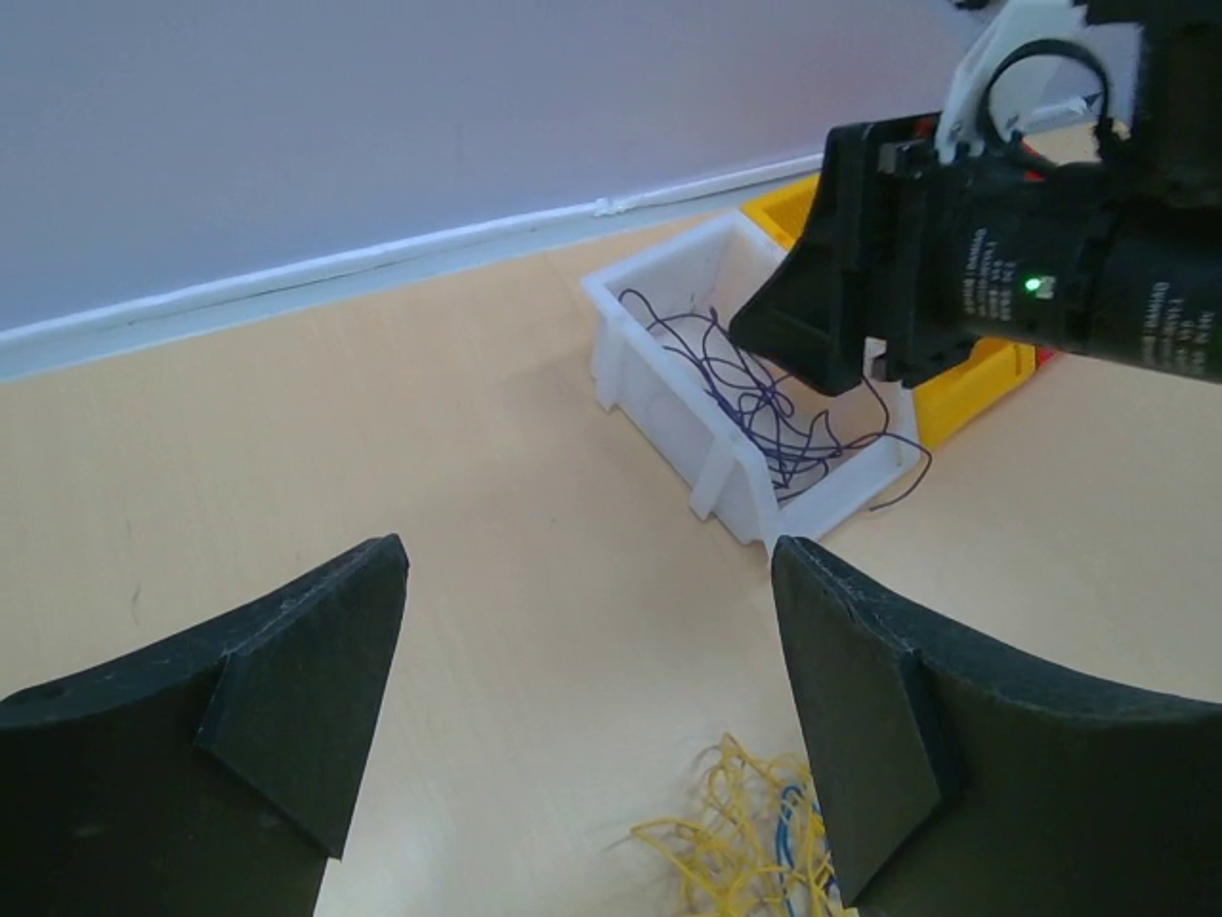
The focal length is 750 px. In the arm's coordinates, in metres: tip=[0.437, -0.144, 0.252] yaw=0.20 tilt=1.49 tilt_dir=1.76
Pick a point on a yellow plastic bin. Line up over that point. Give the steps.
Yellow plastic bin: at (951, 400)
Spot straight below the gripper: (545, 791)
Error right in the picture: about 0.227 m
Error up in the picture: about 0.209 m
Picture right, in the arm's axes = (cos(yaw), sin(yaw)) = (cos(0.20), sin(0.20)) = (0.980, 0.199)
Picture up, in the arm's axes = (-sin(yaw), cos(yaw)) = (-0.199, 0.980)
Move = error right * picture right + error up * picture up = 0.227 * (0.980, 0.199) + 0.209 * (-0.199, 0.980) = (0.181, 0.250) m
New position = tip + move = (0.437, -0.144) + (0.181, 0.250) = (0.618, 0.106) m
Distance to move = sqrt(0.181^2 + 0.250^2) = 0.309 m
Lined up already (within 0.02 m)? 0.309 >= 0.02, so no
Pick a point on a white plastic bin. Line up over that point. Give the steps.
White plastic bin: at (711, 268)
Spot straight below the gripper: (545, 791)
Error right in the picture: about 0.087 m
Error up in the picture: about 0.295 m
Picture right, in the arm's axes = (cos(yaw), sin(yaw)) = (cos(0.20), sin(0.20)) = (0.980, 0.199)
Picture up, in the arm's axes = (-sin(yaw), cos(yaw)) = (-0.199, 0.980)
Move = error right * picture right + error up * picture up = 0.087 * (0.980, 0.199) + 0.295 * (-0.199, 0.980) = (0.027, 0.306) m
New position = tip + move = (0.437, -0.144) + (0.027, 0.306) = (0.464, 0.162) m
Distance to move = sqrt(0.027^2 + 0.306^2) = 0.307 m
Lined up already (within 0.02 m)? 0.307 >= 0.02, so no
